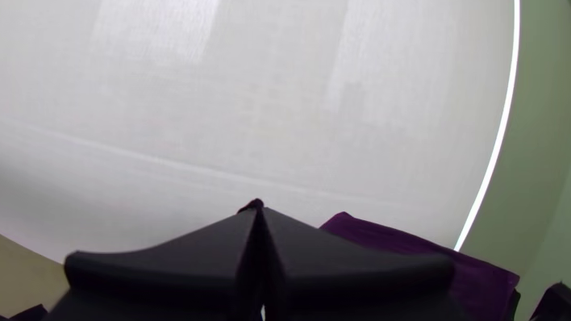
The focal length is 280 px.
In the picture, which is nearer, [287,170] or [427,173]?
[287,170]

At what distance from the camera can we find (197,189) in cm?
41.4

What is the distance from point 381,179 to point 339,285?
0.484m

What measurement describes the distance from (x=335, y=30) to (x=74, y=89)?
16.54 inches

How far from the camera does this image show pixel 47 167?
339 mm

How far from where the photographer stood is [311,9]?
37.9cm

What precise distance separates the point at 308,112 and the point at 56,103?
0.408m

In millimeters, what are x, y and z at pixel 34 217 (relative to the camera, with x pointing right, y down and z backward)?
(-460, 118, -348)

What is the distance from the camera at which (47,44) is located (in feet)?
0.949

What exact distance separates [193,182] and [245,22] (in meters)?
0.253

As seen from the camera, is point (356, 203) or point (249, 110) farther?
point (356, 203)

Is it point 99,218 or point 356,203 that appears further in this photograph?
point 356,203

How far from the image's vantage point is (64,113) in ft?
1.076

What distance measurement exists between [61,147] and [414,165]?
635 mm

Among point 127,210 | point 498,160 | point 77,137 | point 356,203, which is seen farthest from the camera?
point 498,160

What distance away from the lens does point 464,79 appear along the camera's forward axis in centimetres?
48.4

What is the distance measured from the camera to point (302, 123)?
42.6 centimetres

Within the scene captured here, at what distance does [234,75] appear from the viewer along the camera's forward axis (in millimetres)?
381

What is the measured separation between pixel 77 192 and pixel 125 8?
12.11 inches

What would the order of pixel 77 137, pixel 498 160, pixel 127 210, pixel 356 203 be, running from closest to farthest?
pixel 77 137
pixel 127 210
pixel 356 203
pixel 498 160

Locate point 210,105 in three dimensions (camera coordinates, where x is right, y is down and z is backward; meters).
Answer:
(-0.108, -0.079, -0.384)

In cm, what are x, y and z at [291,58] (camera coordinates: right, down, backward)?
(1.1, -15.1, -39.3)

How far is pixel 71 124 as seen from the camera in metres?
0.336
